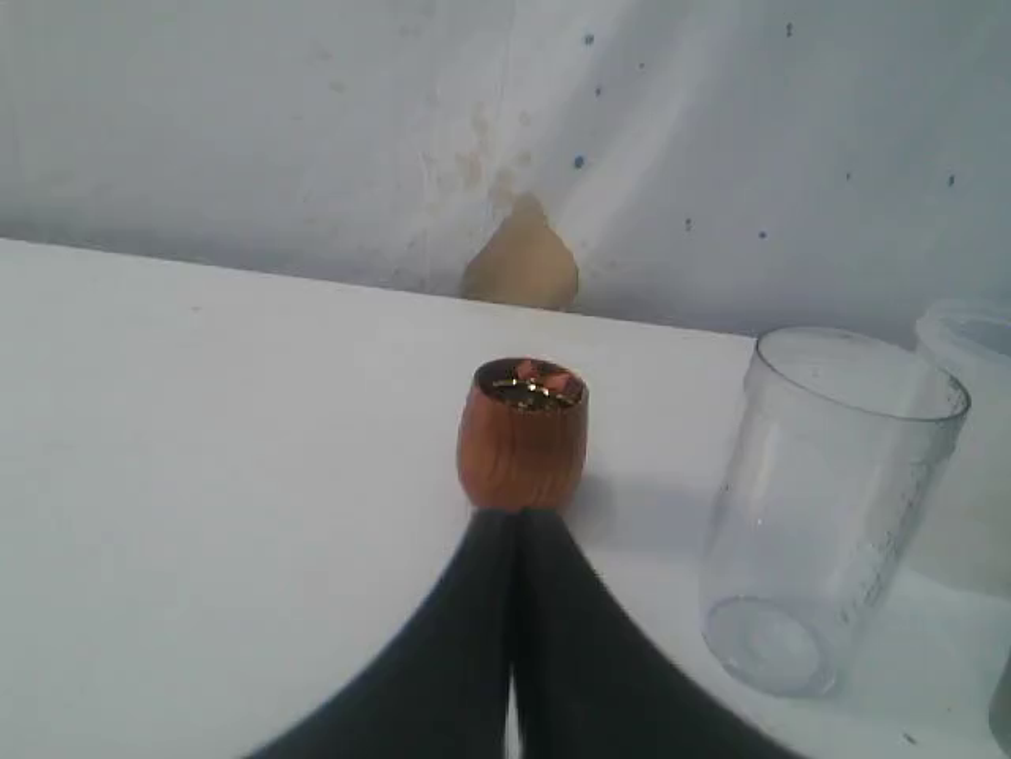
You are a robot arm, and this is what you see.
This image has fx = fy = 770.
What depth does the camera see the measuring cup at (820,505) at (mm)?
~306 millimeters
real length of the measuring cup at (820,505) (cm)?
~16.9 centimeters
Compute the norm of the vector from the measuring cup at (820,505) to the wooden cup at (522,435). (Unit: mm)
~152 millimeters
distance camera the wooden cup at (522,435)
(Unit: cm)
~40.5 centimeters
